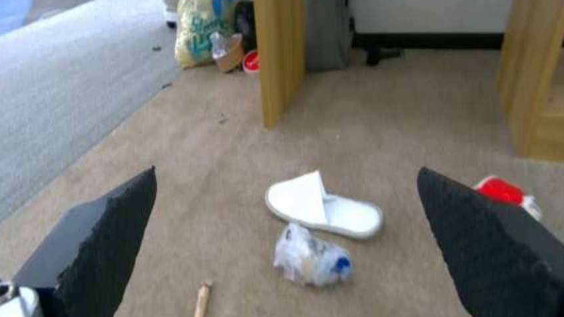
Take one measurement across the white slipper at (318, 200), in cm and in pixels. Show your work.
Physical size ≈ 26.0 cm
Edge pixels: (270, 186), (382, 220)
Size in the image = √((382 − 270)² + (220 − 186)²) = 117 px
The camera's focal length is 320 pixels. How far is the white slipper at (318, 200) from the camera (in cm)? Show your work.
Depth = focal length × physical size / size in the image = 320 × 26.0 / 117 = 71.1 cm
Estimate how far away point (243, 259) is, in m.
0.671
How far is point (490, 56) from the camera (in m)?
1.206
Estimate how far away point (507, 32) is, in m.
0.969
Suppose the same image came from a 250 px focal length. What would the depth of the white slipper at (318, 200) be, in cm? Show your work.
Depth = focal length × physical size / size in the image = 250 × 26.0 / 117 = 55.6 cm
